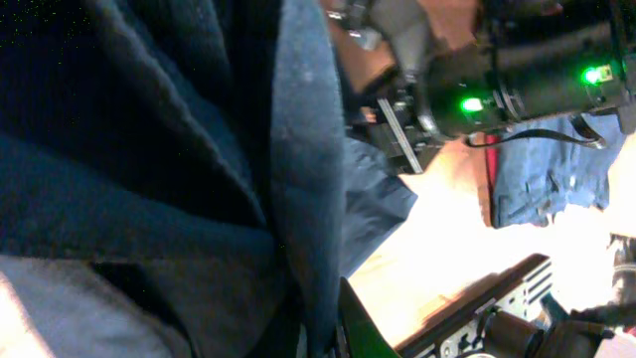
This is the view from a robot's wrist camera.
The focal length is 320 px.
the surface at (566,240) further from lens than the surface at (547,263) Yes
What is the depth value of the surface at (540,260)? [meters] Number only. 0.511
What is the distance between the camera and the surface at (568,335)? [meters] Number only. 0.329
